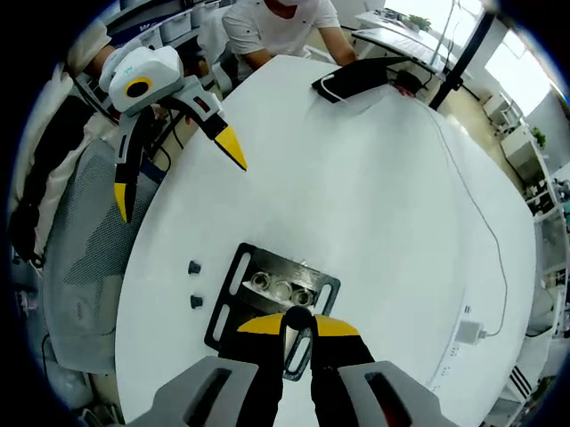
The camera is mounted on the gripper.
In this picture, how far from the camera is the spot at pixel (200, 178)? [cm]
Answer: Seen from the camera, the spot at pixel (200, 178) lies at a depth of 26.1 cm.
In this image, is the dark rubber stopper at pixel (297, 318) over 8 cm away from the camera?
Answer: yes
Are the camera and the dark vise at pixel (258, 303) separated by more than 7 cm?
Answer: yes
